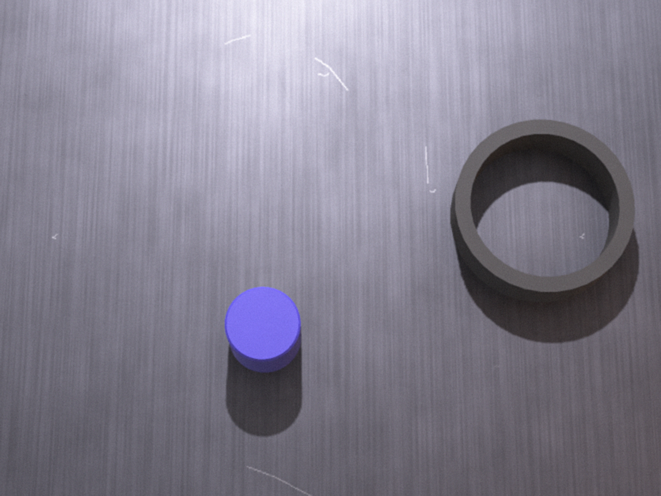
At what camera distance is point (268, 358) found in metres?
0.61

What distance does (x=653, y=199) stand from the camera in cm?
66.5

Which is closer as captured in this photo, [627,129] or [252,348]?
[252,348]

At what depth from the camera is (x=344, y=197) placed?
0.66 meters

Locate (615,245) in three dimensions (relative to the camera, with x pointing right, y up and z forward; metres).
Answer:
(0.144, 0.001, 0.633)

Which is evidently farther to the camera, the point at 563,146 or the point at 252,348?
the point at 563,146

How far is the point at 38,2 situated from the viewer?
0.69 metres

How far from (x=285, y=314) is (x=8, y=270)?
151 millimetres

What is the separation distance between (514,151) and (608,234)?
6.6 centimetres

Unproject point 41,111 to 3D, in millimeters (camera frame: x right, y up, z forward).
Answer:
(-155, 73, 674)

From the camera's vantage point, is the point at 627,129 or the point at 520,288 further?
the point at 627,129

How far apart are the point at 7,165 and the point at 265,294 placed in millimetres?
163

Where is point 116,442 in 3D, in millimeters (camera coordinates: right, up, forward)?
(-107, -97, 629)

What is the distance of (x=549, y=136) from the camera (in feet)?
2.14

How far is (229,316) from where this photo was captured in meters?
0.61

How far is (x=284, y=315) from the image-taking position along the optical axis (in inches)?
24.07

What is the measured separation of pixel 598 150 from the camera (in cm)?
64.6

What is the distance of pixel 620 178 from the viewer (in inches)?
25.29

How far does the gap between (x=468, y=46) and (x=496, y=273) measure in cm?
13.6

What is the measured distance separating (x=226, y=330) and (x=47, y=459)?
0.11 metres

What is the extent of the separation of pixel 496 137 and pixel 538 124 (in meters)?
0.02
